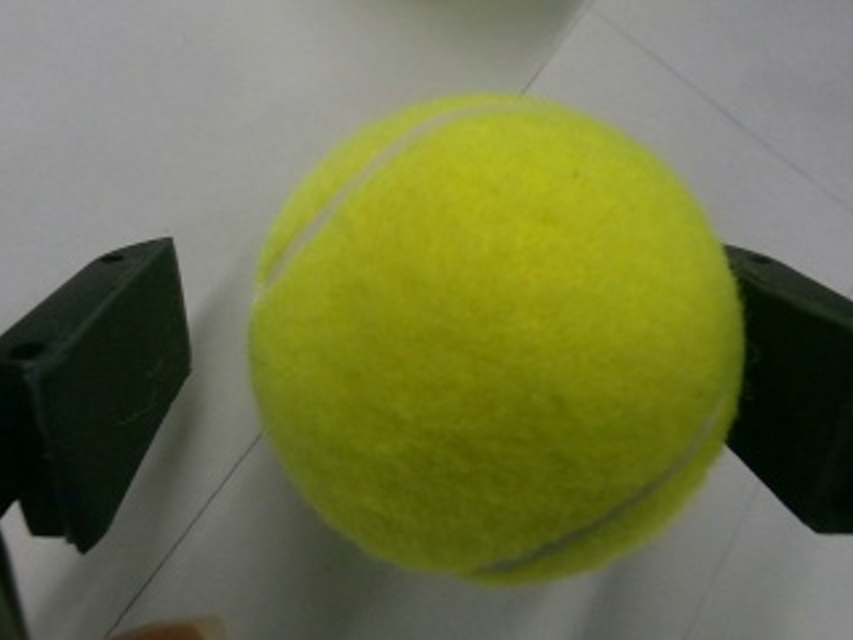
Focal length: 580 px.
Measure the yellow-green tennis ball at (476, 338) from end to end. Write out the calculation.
Real size ≈ 5.2 cm
Endpoints: (251, 338), (742, 338)
Size in pixels = 742 - 251 = 491 px
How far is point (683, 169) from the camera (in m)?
0.14
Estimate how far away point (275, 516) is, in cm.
10.6
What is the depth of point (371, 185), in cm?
6.2
